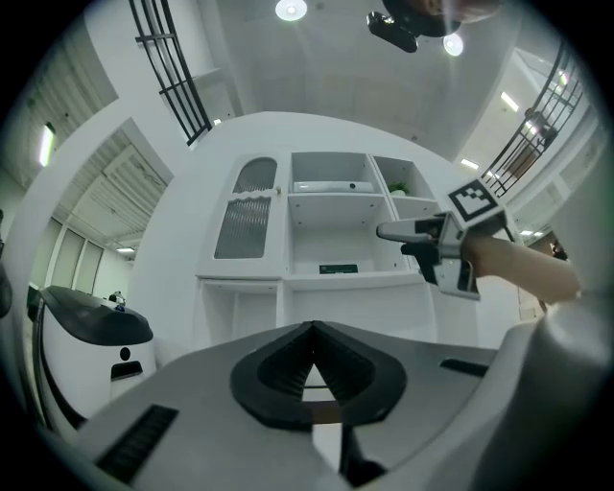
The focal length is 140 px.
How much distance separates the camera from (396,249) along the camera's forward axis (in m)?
0.460

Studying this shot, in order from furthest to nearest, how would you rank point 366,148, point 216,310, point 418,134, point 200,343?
1. point 418,134
2. point 366,148
3. point 216,310
4. point 200,343

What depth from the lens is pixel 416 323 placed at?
0.529 metres

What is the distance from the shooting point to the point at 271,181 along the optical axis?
0.549m

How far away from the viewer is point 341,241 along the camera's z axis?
2.317ft

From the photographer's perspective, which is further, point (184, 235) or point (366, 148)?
point (366, 148)

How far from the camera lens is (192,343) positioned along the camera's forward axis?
0.311 meters

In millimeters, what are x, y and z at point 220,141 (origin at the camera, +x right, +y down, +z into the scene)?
(-1027, -1204, 1272)

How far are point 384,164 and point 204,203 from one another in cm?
114.1

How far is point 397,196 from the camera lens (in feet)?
1.732

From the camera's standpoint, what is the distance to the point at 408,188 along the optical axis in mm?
711

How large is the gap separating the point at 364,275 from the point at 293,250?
1.089 feet

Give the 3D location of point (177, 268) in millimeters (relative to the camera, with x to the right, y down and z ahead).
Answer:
(-755, 126, 651)

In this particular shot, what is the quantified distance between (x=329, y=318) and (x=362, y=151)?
126.0 centimetres

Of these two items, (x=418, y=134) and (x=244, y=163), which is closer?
(x=244, y=163)

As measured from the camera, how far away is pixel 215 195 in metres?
0.863

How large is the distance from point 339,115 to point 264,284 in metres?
4.029
